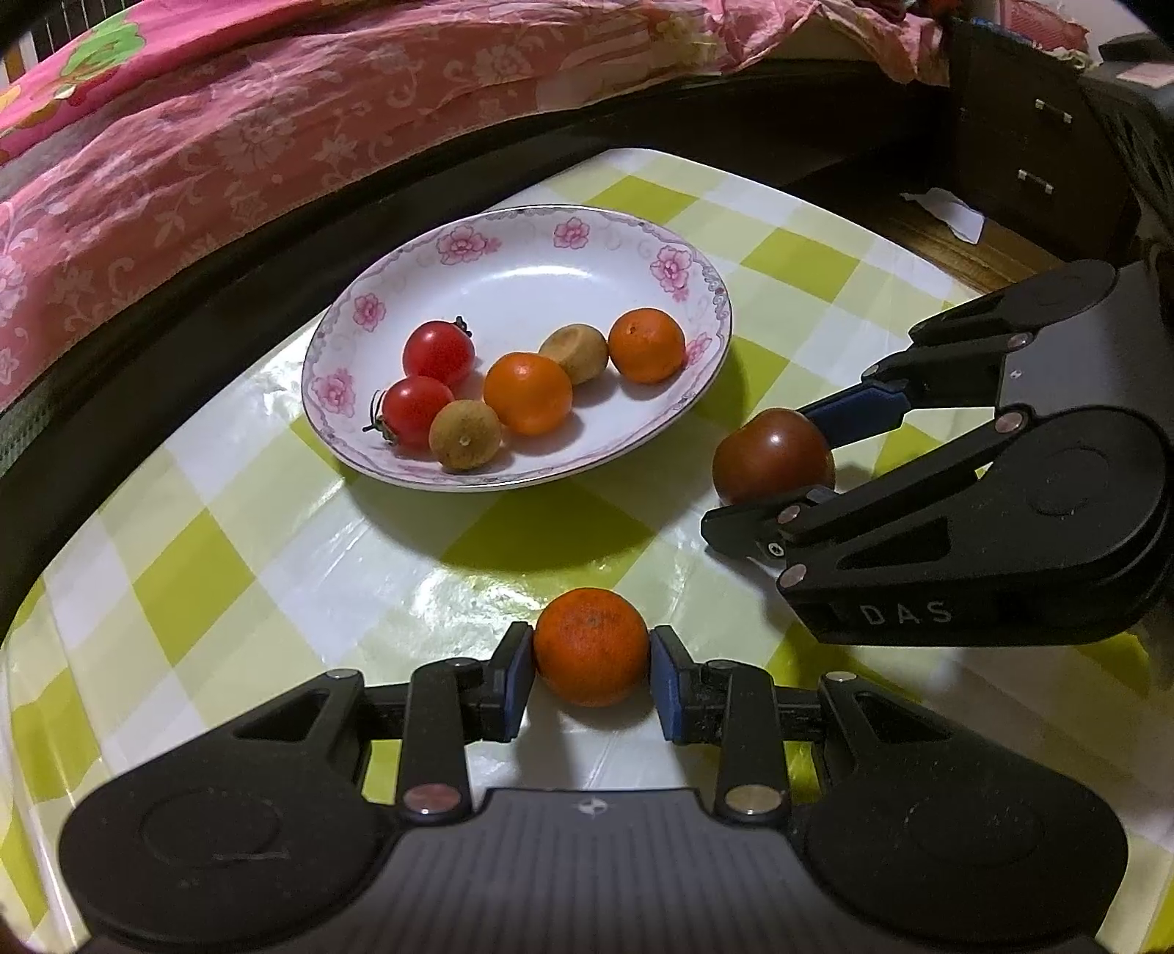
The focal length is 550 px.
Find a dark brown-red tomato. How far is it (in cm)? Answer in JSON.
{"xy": [771, 456], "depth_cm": 16.4}
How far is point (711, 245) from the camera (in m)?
0.28
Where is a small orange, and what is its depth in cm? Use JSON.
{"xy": [591, 646], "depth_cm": 13.9}
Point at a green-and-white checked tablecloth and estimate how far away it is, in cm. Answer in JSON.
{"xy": [219, 557], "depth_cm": 19.3}
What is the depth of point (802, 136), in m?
0.54
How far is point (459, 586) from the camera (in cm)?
18.4
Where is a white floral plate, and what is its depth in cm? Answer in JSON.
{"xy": [513, 249], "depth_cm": 26.5}
